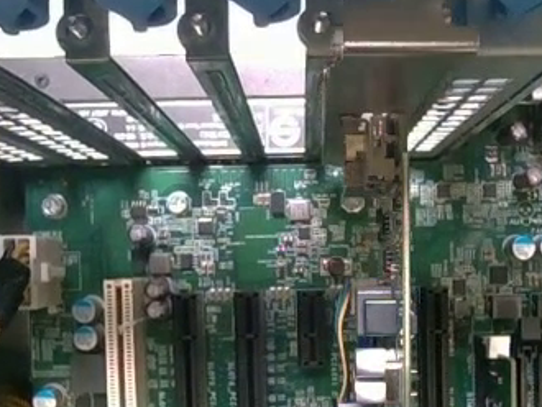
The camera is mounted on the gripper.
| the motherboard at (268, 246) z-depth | 220 mm |
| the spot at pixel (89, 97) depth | 144 mm |
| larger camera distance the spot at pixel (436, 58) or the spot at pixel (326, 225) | The spot at pixel (326, 225) |
